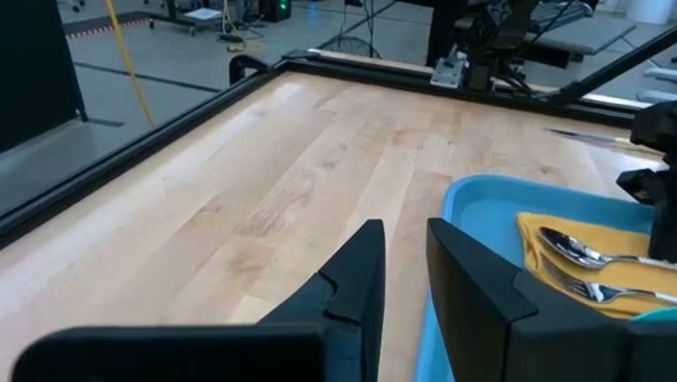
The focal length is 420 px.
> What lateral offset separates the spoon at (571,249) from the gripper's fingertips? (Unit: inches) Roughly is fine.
Right 7 in.
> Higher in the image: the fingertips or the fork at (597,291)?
The fingertips.
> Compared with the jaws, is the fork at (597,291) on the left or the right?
Right.
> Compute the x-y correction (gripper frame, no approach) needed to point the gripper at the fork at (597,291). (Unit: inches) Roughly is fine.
Right 7 in, then down 7 in.
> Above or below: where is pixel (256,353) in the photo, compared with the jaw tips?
Below.
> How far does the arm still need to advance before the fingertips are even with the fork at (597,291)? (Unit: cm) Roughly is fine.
Roughly 20 cm.
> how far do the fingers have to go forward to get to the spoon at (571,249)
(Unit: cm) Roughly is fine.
Roughly 24 cm.
